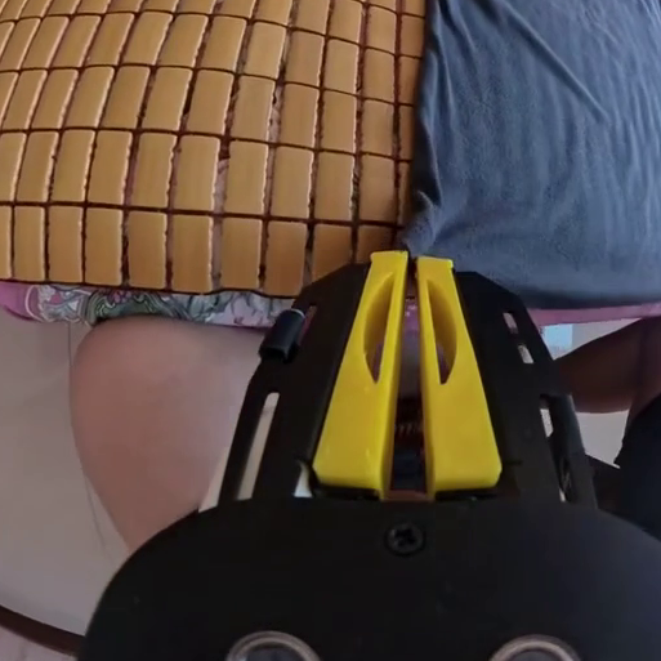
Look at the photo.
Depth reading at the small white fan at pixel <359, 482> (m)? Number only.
no small white fan in this image
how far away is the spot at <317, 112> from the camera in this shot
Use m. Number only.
0.168
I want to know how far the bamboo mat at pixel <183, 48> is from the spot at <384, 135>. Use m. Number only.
0.122
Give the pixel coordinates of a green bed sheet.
no green bed sheet visible
